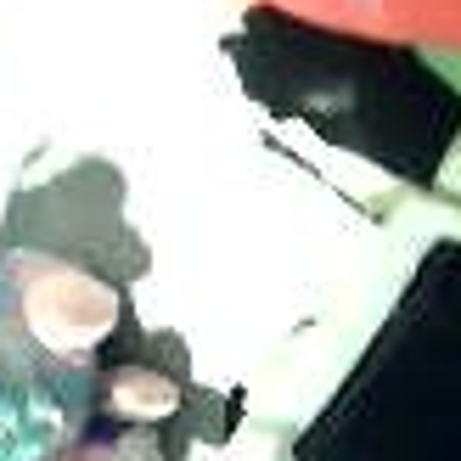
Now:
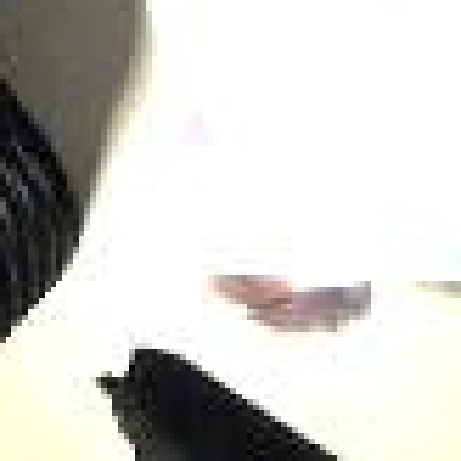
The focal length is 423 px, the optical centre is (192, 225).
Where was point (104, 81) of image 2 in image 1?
hidden
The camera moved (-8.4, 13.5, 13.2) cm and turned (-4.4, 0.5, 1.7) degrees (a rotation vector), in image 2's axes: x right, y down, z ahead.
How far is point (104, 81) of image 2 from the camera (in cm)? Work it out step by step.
Match in image 1: hidden, so can't triangulate
Depth ≈ 10.9 cm
